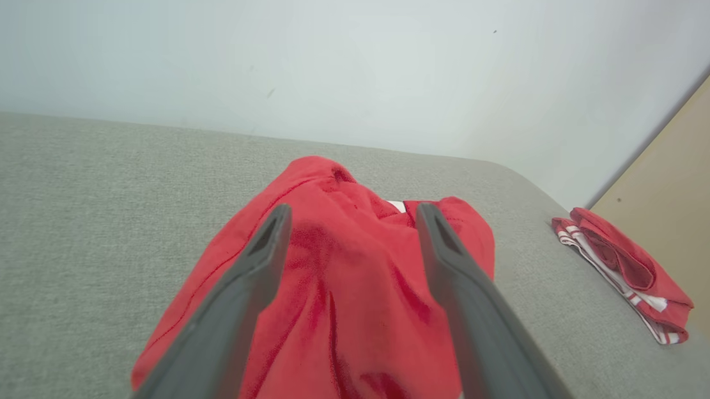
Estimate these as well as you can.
Q: Point (365, 380) closer than point (411, 176)?
A: Yes
Q: Which is nearer to the camera, would you say: point (343, 234) or point (218, 76)? Answer in a sentence.
A: That would be point (343, 234).
Q: Is point (293, 0) further away from the camera than point (286, 327)?
A: Yes
Q: How far does the camera sit from point (329, 368)? Answer in a sentence.
A: It's roughly 107mm from the lens.
